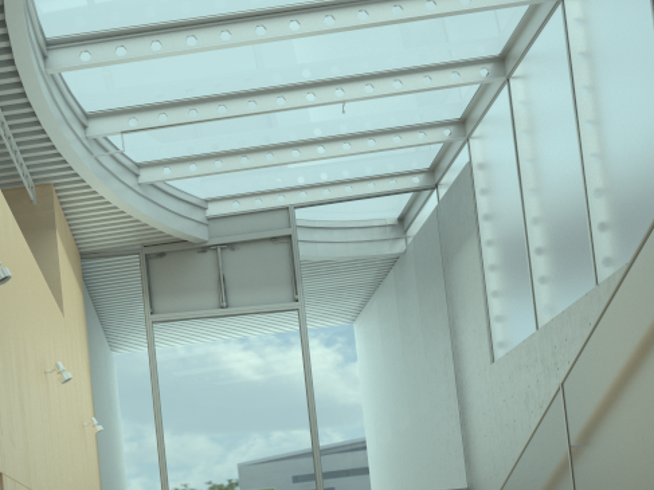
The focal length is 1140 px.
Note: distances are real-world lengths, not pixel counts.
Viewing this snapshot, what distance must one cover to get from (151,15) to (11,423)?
13.9ft

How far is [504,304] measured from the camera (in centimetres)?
1286

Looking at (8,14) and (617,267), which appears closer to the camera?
(8,14)

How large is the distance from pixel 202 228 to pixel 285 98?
339 cm

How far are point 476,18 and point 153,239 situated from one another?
17.4 feet

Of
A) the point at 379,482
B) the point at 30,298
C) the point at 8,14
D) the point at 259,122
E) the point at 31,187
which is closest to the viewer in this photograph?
the point at 8,14

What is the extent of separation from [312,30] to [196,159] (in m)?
3.55

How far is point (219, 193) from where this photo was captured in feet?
49.8

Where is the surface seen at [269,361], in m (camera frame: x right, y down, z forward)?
(-0.74, 1.50, 14.81)

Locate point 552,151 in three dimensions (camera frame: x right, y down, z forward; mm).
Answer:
(2068, -808, 11173)

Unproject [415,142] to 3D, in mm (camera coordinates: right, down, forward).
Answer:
(1015, -1122, 14013)

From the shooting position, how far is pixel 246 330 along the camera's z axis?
48.9 feet

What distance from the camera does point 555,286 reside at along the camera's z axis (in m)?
11.2

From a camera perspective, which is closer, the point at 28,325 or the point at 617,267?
the point at 28,325

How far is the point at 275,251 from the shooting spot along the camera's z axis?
15290 mm

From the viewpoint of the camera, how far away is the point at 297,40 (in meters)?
11.1

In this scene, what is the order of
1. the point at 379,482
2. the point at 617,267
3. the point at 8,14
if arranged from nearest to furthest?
the point at 8,14 → the point at 617,267 → the point at 379,482

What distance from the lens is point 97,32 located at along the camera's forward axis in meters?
10.2

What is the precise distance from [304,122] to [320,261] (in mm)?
2544

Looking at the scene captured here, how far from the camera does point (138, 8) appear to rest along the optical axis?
9.94 m

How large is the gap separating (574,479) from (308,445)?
341 inches

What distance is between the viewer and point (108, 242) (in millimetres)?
14587

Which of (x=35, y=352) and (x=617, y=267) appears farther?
(x=617, y=267)
